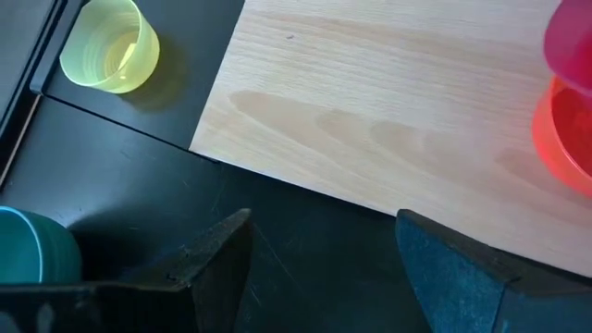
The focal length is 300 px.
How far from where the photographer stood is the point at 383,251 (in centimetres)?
26.9

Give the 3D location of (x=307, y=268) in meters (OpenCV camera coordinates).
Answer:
(0.009, 0.094, 0.285)

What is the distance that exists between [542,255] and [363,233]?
0.425 feet

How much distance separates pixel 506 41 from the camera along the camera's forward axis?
233 mm

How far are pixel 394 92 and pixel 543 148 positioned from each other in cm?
11.0

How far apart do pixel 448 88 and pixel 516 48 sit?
0.192ft

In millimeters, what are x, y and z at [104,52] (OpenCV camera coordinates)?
(-262, -159, 401)

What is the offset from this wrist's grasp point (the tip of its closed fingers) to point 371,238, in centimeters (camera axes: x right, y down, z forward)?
(5.7, 4.3, 16.5)

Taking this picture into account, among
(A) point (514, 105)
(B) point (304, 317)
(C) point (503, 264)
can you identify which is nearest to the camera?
(C) point (503, 264)

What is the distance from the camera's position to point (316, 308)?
276 millimetres

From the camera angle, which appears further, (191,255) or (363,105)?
(363,105)

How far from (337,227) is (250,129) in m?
0.12

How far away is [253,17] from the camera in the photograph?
11.81 inches

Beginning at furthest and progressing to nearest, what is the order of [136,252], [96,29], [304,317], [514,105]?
[96,29] → [136,252] → [304,317] → [514,105]

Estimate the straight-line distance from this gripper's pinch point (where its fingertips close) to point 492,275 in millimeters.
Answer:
57

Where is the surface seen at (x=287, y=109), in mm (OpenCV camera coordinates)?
(-10, -54, 272)

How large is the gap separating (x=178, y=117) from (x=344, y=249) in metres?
0.24

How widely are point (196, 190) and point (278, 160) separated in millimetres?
122

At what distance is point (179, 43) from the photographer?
1.241 ft

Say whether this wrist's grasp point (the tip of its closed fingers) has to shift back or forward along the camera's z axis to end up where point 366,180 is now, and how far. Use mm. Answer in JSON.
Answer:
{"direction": "forward", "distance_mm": 133}

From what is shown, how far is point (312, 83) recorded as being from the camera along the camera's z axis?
0.884ft

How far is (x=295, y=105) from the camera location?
0.27m

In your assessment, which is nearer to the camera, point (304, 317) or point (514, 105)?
point (514, 105)

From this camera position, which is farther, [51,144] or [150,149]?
[51,144]

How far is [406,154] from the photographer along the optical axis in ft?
0.78

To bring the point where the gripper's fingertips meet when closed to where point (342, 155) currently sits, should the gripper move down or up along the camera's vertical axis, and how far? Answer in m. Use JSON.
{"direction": "up", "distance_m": 0.031}

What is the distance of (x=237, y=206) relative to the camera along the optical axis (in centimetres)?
31.7
